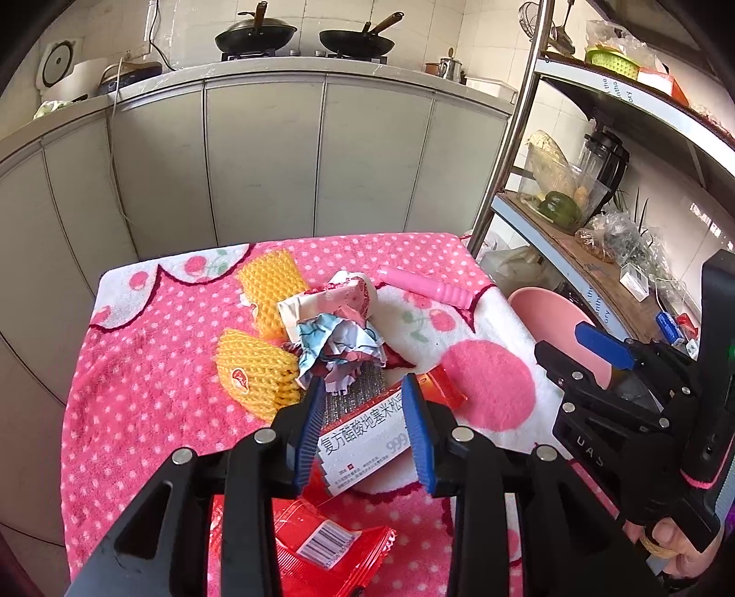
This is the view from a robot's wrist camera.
Seen from the camera, the surface at 428,397 lies at a depth of 207mm.
The segment joining the surface at 594,306 and the surface at 278,441 has a length of 563mm.
Looking at the surface at 278,441 and the surface at 347,70, the one further back is the surface at 347,70.
Checking the surface at 281,493 against the surface at 522,397, the one with less depth is the surface at 281,493.
